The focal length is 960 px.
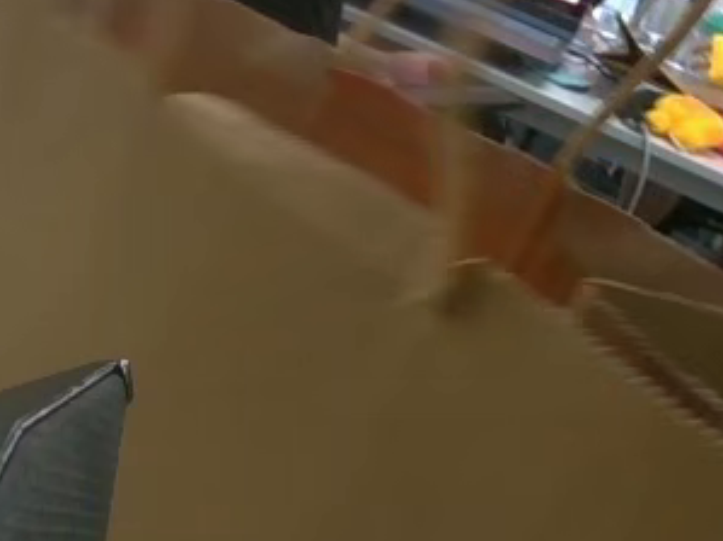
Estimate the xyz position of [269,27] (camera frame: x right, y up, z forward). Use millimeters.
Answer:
(-25, 65, 260)

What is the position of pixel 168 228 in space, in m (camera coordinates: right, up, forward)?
(-0.040, 0.009, 0.197)

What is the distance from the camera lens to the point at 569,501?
0.529ft

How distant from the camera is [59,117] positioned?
208 millimetres

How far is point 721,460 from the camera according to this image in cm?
14.7

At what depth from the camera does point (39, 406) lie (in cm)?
7.7

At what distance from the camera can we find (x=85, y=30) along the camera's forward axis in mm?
200

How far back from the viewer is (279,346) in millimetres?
188

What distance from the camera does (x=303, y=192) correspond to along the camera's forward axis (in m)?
0.179

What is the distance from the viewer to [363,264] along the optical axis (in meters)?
0.174

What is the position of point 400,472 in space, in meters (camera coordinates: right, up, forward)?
(0.007, -0.038, 0.178)

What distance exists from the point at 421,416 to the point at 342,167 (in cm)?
4.8

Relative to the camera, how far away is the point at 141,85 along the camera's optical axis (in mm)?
195
